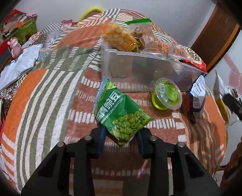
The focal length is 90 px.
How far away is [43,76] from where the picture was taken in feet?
0.516

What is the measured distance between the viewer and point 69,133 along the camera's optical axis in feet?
0.359

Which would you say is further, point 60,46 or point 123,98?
point 60,46

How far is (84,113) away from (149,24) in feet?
0.625

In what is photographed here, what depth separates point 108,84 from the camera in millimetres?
111

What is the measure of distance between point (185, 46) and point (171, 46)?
2.406m

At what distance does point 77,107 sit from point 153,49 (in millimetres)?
147

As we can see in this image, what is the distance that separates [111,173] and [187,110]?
18.0 centimetres

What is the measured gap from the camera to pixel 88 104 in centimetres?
14.2

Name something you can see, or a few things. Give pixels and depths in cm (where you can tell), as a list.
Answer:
- green box (24,30)
- patchwork quilt (44,93): 13.3 cm
- green pea snack bag (119,111): 9.7 cm
- clear plastic bin (136,67)
- pink toy (14,46)
- blue-and-white bag (197,96): 13.1 cm

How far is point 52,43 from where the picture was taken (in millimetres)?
517

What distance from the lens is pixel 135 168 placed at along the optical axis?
9.4 cm

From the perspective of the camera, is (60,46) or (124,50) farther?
(60,46)

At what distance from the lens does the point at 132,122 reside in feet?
0.299

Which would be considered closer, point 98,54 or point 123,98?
point 123,98

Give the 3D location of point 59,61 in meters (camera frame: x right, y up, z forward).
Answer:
(-0.156, 0.093, 0.189)

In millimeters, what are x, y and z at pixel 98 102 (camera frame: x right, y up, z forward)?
(-28, -5, 113)

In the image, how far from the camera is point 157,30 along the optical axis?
1.338 ft
